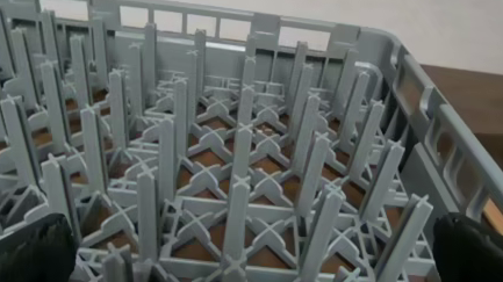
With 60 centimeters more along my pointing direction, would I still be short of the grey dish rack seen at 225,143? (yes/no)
no

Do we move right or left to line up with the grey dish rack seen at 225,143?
left

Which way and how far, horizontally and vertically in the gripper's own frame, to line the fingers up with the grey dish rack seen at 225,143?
left 2.4 centimeters; down 13.0 centimeters

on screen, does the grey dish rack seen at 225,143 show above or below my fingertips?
above

